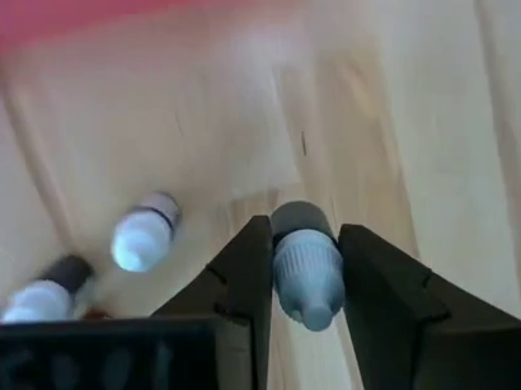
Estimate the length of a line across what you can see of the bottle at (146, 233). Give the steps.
True size ≈ 1.8 cm
Endpoints: (128, 215), (166, 253)
Size in the image = √((166 - 128)² + (253 - 215)²) = 54 px
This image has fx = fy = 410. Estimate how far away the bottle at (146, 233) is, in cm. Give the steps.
Distance from the camera = focal length · true size / size in the image = 410 · 1.8 / 54 = 13.7 cm
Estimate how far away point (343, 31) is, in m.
0.164
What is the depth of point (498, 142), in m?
0.178
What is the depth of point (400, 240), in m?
0.181
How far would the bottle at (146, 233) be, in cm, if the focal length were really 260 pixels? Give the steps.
Distance from the camera = focal length · true size / size in the image = 260 · 1.8 / 54 = 8.7 cm
